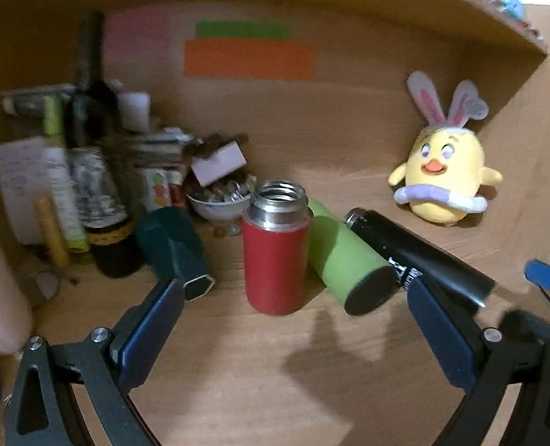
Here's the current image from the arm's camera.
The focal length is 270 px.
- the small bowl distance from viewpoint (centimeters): 36.3
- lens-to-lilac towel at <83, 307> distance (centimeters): lilac towel not found
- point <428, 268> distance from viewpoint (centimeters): 25.4
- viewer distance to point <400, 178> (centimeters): 48.7
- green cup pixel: <347, 262>
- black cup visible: yes
